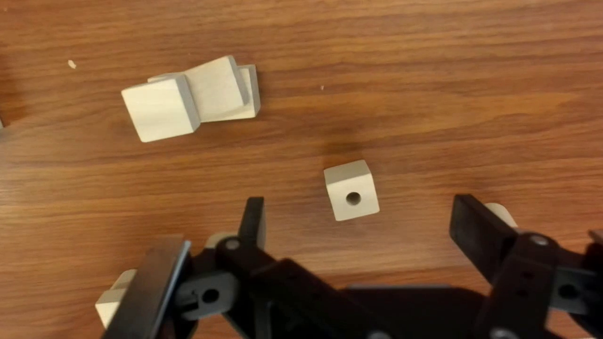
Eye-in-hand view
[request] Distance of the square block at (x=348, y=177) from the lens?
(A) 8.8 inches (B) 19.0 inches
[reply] (A)
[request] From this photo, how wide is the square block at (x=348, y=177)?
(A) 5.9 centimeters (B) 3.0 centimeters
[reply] (B)
